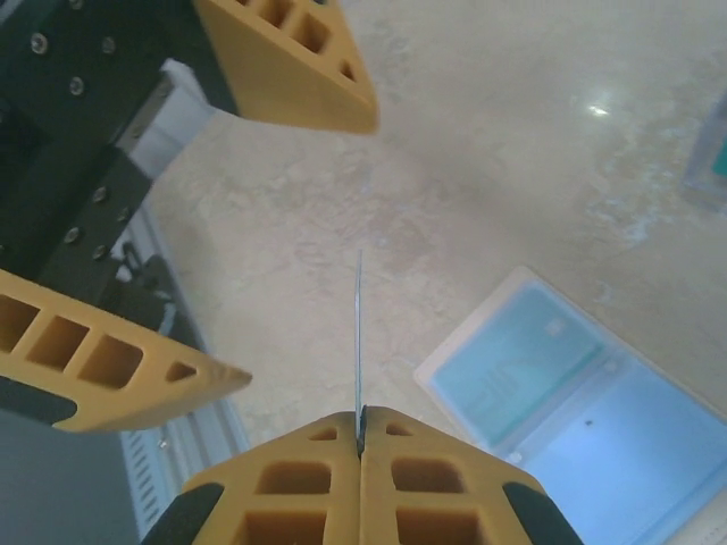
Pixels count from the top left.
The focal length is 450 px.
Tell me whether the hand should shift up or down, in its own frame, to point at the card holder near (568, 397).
Down

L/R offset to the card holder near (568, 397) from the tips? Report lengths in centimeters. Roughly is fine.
Right: 11 centimeters

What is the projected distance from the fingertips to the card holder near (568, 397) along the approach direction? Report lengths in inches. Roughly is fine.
5 inches

